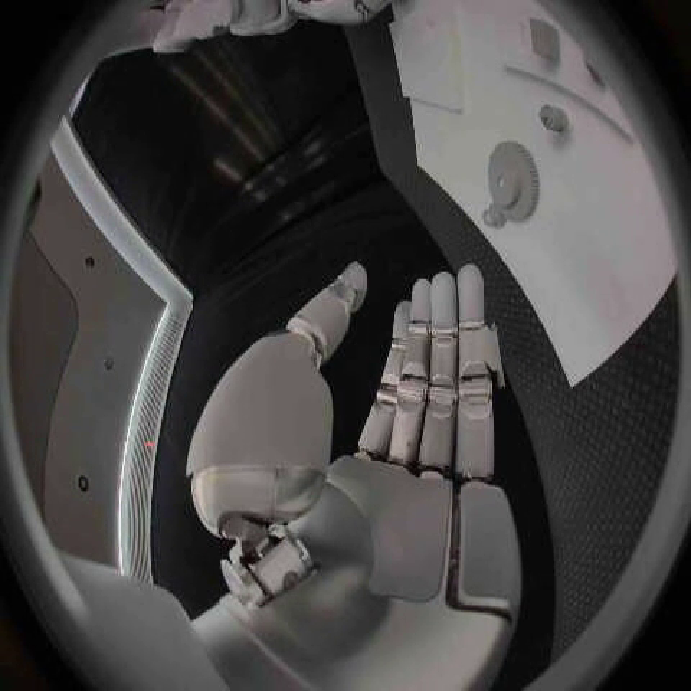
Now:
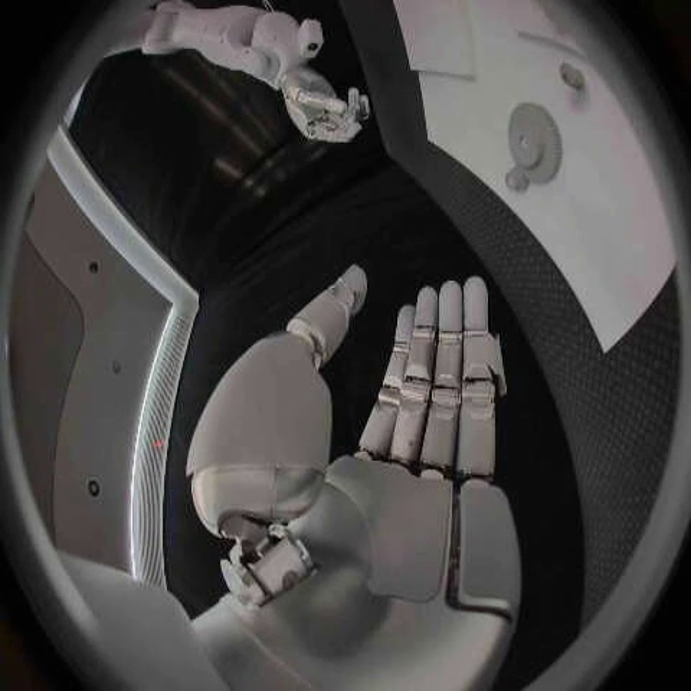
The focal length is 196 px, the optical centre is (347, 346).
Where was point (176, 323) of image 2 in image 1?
[169, 323]
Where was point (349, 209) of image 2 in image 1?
[344, 219]
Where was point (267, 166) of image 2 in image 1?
[266, 170]
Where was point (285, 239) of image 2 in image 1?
[281, 245]
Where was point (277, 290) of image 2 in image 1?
[270, 295]
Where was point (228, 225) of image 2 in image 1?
[225, 227]
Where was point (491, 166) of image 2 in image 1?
[472, 199]
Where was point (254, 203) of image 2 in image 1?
[252, 207]
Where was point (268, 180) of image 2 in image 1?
[267, 185]
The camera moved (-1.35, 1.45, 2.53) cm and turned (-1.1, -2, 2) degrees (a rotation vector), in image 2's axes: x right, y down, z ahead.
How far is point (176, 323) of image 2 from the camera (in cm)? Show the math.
Match in image 1: (169, 323)
Lens distortion: too large to triangulate
Estimated depth ≈ 126.2 cm
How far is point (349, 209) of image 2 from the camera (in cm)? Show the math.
Match in image 1: (344, 219)
Lens distortion: too large to triangulate
Estimated depth ≈ 103.8 cm
